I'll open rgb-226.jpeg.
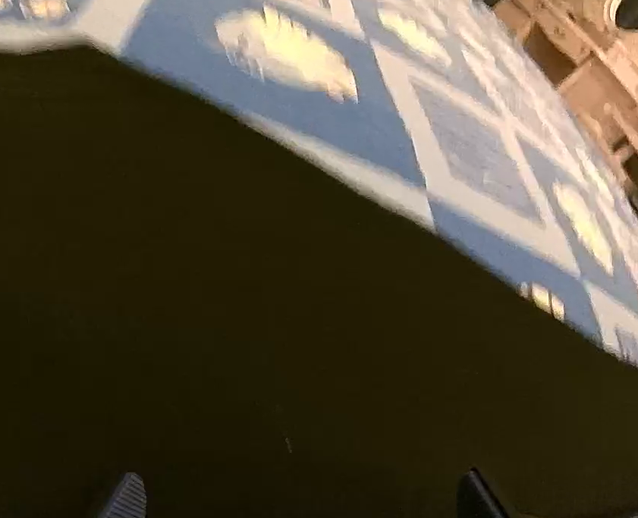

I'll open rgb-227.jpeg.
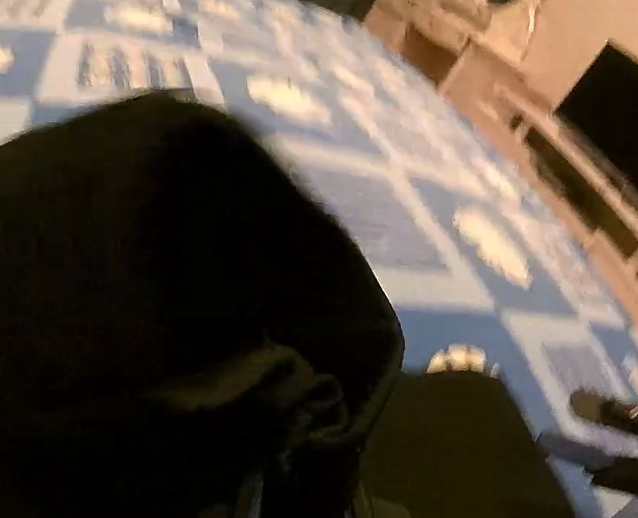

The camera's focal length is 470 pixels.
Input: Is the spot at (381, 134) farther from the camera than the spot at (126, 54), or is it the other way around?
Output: the spot at (381, 134)
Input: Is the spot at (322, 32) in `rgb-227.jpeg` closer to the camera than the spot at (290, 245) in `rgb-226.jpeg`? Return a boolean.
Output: false
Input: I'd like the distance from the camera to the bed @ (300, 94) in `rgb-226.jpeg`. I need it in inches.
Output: 12.4 inches
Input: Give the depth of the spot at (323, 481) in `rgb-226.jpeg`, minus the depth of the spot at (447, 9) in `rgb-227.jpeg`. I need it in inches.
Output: -97.9 inches
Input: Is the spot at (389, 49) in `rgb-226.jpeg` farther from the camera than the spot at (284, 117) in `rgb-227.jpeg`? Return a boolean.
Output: false
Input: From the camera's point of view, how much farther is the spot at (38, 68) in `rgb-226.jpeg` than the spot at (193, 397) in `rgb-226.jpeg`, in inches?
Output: 1.7 inches
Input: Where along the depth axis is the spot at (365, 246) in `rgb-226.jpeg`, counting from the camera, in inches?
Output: 9.1 inches
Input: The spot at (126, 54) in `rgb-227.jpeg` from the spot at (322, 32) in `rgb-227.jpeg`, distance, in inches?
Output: 30.8 inches
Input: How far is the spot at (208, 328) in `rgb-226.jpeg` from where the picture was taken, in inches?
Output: 6.2 inches
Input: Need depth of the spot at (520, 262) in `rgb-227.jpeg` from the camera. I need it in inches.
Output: 24.0 inches
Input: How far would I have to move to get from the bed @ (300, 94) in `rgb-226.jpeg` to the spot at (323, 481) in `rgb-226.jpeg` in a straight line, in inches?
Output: 10.1 inches
